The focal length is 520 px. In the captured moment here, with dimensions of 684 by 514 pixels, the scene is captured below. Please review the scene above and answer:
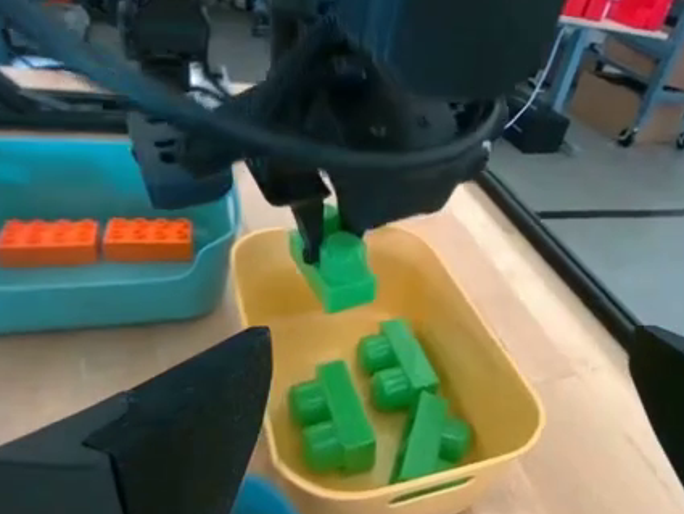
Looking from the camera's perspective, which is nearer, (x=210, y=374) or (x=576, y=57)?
(x=210, y=374)

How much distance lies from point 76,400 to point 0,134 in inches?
14.53

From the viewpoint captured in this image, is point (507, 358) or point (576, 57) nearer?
point (507, 358)

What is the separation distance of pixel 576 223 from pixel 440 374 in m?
2.263

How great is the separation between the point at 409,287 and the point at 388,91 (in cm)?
22.0

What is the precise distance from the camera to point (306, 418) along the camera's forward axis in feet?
1.022

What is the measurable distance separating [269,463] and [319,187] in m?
0.164

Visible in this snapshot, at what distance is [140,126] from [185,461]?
0.532 ft

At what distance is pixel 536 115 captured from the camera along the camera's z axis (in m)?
2.891

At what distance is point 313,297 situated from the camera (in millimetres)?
404

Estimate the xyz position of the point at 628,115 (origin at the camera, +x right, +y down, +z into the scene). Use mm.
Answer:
(1922, -953, 3263)

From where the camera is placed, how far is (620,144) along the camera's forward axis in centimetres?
332.5

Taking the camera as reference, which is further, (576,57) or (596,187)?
(576,57)

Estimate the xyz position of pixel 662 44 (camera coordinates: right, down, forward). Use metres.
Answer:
(1.982, -1.320, 2.977)

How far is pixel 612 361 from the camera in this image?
16.14 inches

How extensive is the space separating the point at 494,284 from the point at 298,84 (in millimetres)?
328

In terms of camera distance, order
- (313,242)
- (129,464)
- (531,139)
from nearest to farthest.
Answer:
(129,464), (313,242), (531,139)

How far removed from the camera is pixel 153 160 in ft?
0.661

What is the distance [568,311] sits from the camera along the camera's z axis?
45.7cm

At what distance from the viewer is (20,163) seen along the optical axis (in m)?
0.415

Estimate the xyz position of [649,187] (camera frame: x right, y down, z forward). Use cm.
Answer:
(179.4, -40.5, 282.6)

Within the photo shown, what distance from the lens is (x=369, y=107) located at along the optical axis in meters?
0.191

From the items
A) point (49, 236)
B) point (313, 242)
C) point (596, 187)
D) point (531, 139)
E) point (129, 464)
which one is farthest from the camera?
point (531, 139)
